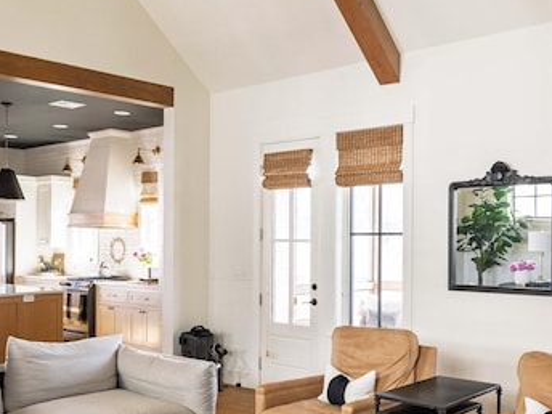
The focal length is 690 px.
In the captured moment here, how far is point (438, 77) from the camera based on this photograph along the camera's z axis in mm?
5137

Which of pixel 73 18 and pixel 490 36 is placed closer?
pixel 490 36

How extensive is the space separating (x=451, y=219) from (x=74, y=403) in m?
2.85

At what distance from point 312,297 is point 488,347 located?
1.69 metres

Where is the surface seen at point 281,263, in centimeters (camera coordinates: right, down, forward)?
(5, 52, 626)

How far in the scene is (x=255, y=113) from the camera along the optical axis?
21.3 ft

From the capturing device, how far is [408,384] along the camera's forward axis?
394cm

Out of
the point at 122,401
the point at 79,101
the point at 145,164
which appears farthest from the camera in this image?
the point at 145,164

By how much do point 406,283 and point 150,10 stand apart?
3343 mm

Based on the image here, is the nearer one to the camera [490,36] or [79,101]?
[490,36]

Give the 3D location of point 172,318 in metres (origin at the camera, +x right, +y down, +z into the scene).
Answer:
(-0.97, 1.05, 6.48)

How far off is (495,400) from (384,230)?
1.57 metres

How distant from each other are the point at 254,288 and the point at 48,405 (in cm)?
266

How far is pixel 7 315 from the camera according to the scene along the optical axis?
697 centimetres

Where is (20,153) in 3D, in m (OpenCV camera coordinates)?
(-4.10, -0.85, 11.29)

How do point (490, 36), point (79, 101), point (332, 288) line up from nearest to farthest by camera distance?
point (490, 36) → point (332, 288) → point (79, 101)

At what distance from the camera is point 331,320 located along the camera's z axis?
5.77 m

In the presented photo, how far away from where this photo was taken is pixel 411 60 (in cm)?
531

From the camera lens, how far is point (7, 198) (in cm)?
785

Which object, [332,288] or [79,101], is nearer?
[332,288]

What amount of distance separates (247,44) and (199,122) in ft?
3.40

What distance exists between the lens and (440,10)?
4871mm

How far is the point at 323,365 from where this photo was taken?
579cm
